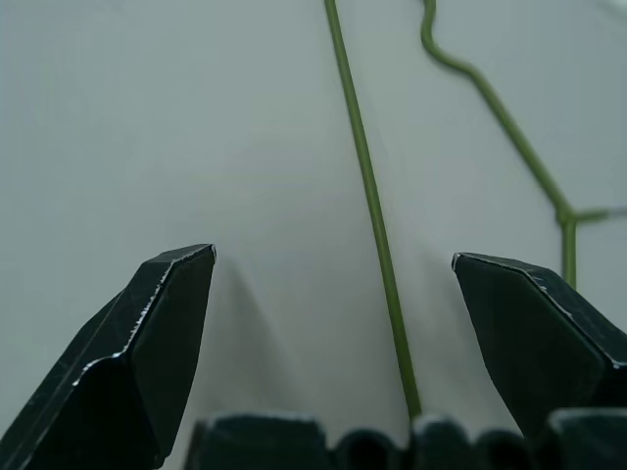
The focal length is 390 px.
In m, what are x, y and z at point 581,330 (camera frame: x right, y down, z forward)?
(0.043, 0.015, 0.060)

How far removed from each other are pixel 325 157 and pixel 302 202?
0.061 feet

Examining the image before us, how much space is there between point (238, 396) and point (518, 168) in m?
0.118

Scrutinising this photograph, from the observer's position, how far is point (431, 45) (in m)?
0.150

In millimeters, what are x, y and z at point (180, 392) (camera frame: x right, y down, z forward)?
(-24, 30, 74)

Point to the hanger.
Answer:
(377, 225)

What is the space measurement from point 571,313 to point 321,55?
0.122 meters

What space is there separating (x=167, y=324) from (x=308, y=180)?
72 millimetres

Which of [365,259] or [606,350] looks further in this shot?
[365,259]

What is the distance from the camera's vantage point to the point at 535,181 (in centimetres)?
13.3

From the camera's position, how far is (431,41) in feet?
0.492

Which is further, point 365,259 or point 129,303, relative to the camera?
point 365,259

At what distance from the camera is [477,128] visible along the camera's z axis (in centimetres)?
14.0

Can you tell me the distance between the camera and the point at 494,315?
0.267 ft

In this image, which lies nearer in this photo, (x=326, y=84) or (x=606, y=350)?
(x=606, y=350)

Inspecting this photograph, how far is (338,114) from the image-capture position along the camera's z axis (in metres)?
0.137

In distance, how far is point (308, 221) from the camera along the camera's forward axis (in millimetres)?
121

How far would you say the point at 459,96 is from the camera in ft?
0.477
